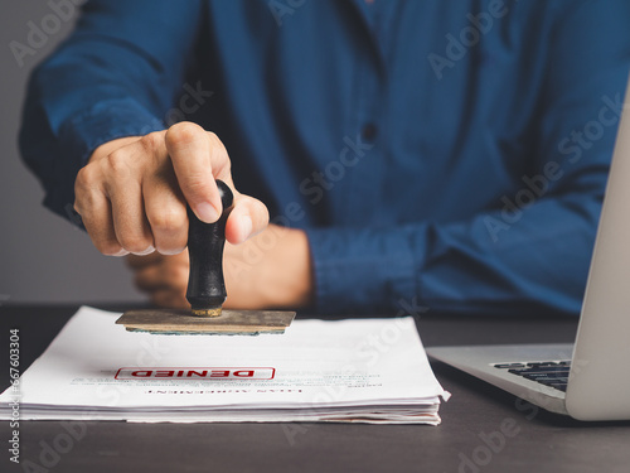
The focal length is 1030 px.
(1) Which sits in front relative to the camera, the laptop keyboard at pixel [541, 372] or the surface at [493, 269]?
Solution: the laptop keyboard at pixel [541, 372]
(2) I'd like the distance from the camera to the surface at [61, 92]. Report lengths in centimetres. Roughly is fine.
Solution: 112 cm
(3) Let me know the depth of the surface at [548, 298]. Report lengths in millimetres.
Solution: 1149 mm
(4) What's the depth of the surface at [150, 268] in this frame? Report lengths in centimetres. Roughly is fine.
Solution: 113 cm
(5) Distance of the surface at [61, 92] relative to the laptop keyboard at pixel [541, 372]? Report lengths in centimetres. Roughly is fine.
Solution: 62 cm
